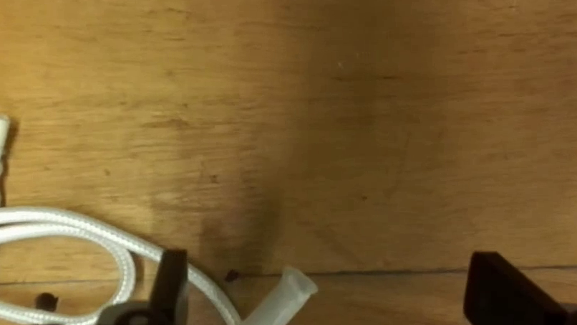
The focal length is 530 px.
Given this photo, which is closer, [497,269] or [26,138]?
[497,269]

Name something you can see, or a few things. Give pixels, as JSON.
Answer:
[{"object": "thinner white rope", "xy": [20, 222]}]

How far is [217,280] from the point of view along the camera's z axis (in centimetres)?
21.0

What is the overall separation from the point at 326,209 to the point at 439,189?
4.6 cm

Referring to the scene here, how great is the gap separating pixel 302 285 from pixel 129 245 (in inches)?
2.74

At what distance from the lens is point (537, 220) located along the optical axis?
8.66 inches

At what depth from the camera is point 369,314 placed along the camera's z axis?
8.39 inches

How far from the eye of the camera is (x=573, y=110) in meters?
0.223

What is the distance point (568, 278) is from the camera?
0.219 m

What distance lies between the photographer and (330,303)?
21.2 centimetres

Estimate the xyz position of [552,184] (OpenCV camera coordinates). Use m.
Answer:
(0.104, 0.009, 0.221)

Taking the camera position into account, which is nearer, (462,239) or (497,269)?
(497,269)

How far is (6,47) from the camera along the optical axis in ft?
0.687

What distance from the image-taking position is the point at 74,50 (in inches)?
8.31

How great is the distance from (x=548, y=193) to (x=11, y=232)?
0.214m

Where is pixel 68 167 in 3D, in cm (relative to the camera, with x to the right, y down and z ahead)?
(-9.1, 0.2, 20.8)

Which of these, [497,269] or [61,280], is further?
[61,280]

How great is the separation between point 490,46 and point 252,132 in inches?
3.94
